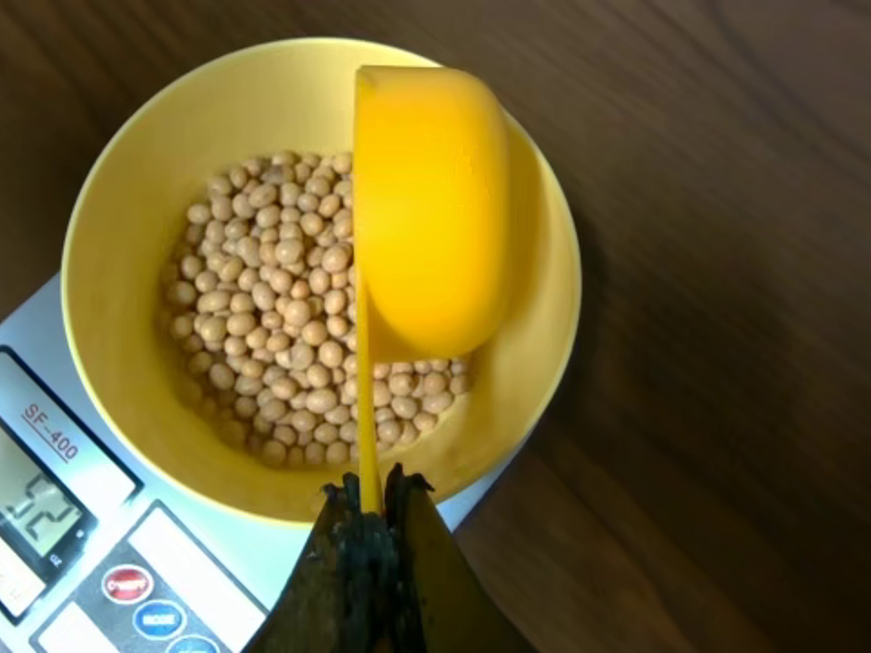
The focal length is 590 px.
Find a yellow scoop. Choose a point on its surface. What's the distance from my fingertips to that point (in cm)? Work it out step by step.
Where the fingertips would meet: at (357, 539), depth ≈ 9.5 cm
Yellow scoop: at (430, 216), depth ≈ 10.5 cm
Ahead = object depth - fingertip depth = 10.5 - 9.5 = 1.0 cm
Right of the fingertips ≈ 1.3 cm
Down from the fingertips ≈ -5.4 cm
Total distance = √(ahead² + right² + down²) = √(1.0² + 1.3² + (-5.4)²) = 5.6 cm
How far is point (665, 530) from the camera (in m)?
0.202
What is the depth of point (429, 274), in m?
0.108
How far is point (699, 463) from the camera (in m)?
0.209
